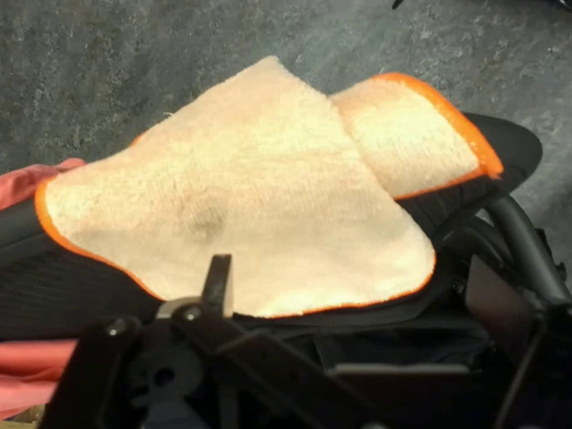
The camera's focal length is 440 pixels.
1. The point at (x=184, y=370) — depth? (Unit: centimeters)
11.4 cm
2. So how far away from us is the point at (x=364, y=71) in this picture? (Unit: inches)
40.3 in
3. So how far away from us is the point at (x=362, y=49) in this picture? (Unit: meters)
1.016 m
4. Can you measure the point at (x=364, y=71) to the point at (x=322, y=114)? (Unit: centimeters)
94.3 cm
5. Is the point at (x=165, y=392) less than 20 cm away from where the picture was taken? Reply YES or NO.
YES
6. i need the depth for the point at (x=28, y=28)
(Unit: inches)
50.4 in
